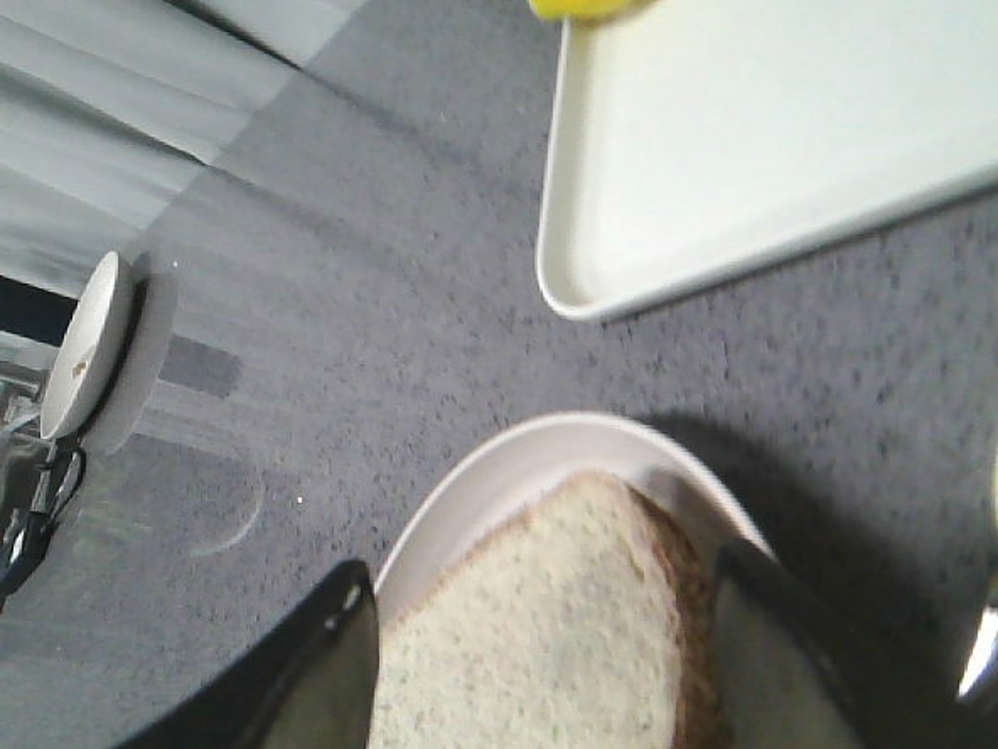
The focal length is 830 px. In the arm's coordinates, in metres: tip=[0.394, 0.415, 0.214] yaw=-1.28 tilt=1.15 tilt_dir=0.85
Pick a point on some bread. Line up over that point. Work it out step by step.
Bread: at (548, 682)
Spot straight below the gripper: (918, 691)
Offset right in the picture ≈ -0.055 m
Offset up in the picture ≈ 0.004 m
Picture right, in the arm's axes = (cos(yaw), sin(yaw)) = (cos(-1.28), sin(-1.28)) = (0.287, -0.958)
Picture up, in the arm's axes = (-sin(yaw), cos(yaw)) = (0.958, 0.287)
Move = offset right * picture right + offset up * picture up = -0.055 * (0.287, -0.958) + 0.004 * (0.958, 0.287) = (-0.012, 0.054) m
Goal = tip + move = (0.394, 0.415) + (-0.012, 0.054) = (0.382, 0.469) m
Distance to move = sqrt((-0.012)^2 + 0.054^2) = 0.055 m
Already lined up (within 0.02 m)? 0.055 >= 0.02, so no
